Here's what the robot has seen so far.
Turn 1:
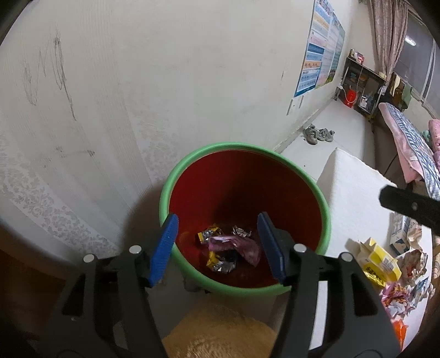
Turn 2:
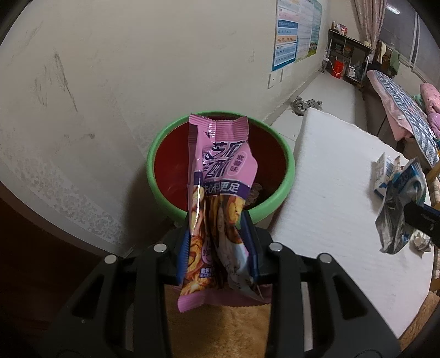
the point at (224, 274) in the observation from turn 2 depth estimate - 8.9 centimeters
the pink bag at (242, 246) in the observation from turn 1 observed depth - 35.1 centimeters
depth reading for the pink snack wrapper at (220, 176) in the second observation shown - 10.1 centimeters
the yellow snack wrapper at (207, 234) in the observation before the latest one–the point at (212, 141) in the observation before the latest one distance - 23.2 centimeters
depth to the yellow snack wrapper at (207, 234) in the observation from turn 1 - 38.1 centimeters
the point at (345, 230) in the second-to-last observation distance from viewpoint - 22.0 centimeters
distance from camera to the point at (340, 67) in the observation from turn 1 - 131.5 centimeters
